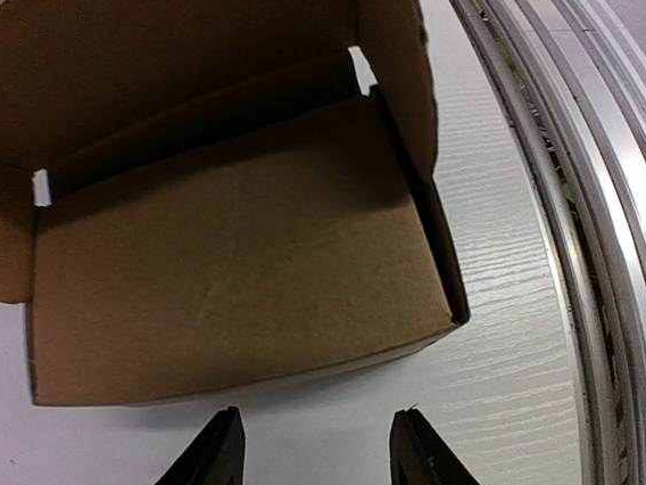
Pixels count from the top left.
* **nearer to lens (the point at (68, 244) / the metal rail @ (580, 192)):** The point at (68, 244).
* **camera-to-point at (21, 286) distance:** 3.5 in.
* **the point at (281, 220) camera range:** 3.4 in.
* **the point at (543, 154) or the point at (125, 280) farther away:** The point at (543, 154).
